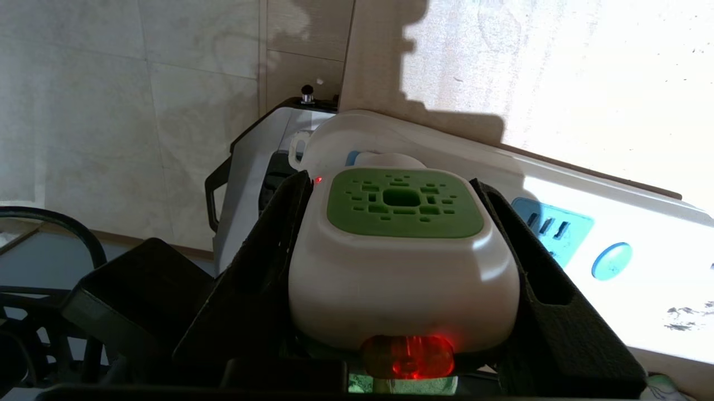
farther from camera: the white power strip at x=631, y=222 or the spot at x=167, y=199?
spot at x=167, y=199

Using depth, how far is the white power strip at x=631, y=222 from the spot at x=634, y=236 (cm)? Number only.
1.1

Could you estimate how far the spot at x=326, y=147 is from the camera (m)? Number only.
0.137

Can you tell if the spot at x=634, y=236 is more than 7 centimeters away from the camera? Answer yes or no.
yes

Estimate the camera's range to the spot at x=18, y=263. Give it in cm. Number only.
123.8

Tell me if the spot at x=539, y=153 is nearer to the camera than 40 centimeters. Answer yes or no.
yes

